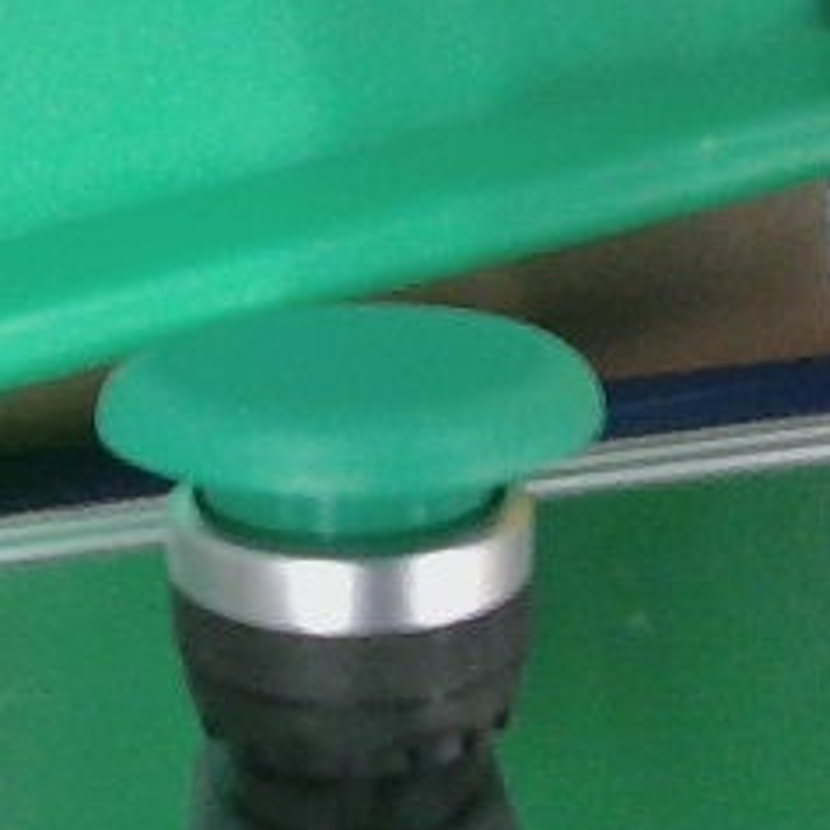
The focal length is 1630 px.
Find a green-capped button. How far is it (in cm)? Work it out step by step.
Location: (344, 425)
Opposite edges: (99, 425), (600, 425)
Apparent size = 600 − 99 = 501 px
True size ≈ 4.0 cm
Depth = focal length × true size / apparent size = 1630 × 4.0 / 501 = 13.0 cm
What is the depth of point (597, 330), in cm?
27.2
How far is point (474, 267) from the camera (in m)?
0.245
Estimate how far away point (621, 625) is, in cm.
20.9
